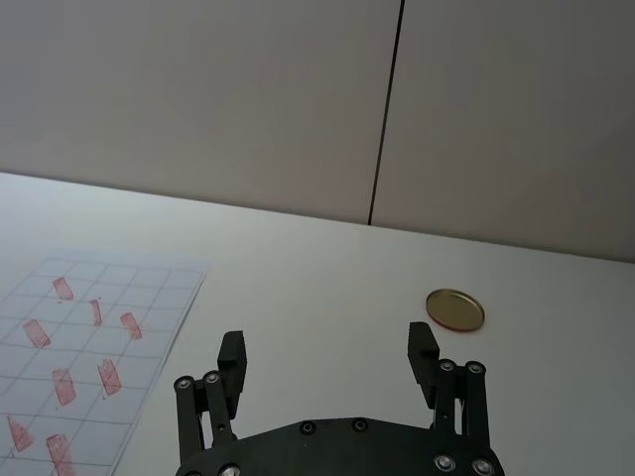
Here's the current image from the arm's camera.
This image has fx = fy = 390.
From the look of it, point <495, 200> is 52.7 centimeters from the camera.
Of point <553, 145> and point <275, 325>, nearest the camera position is point <275, 325>.
The z-distance from the camera to point <461, 300> is 44.4 centimeters.
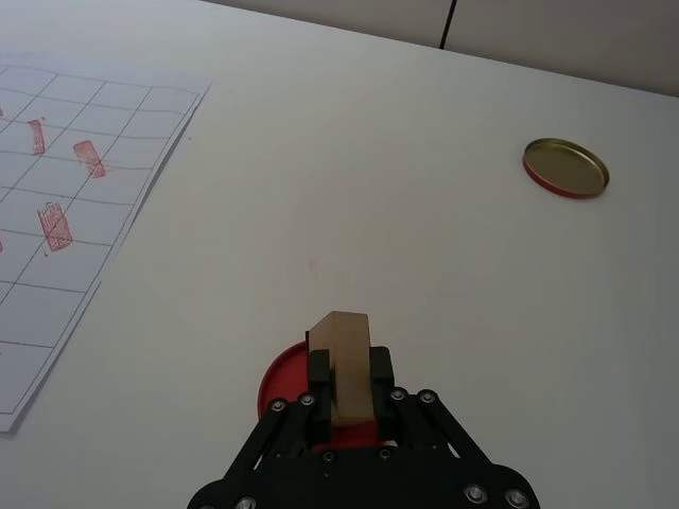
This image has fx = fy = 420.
From the look of it, point <37, 321> is 21.1 centimeters from the camera.
Of point <212, 391> and point <425, 484>, nearest the camera position is point <425, 484>.
The z-distance from the camera to point <534, 146> is 32.5 centimeters.
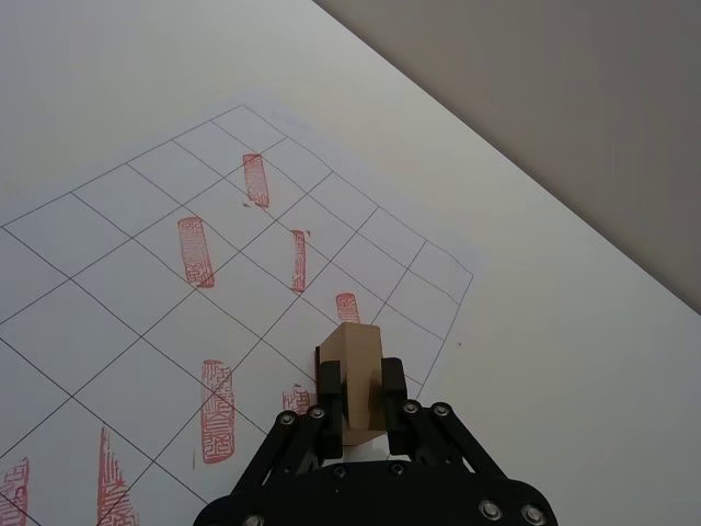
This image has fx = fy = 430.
From the look of it, point <273, 56> is 31.6 centimeters from the camera.
Of point <213, 445> and point <118, 199>, nearest the camera position is point <213, 445>.
The z-distance from the camera to point <282, 431> is 14.5 centimeters.
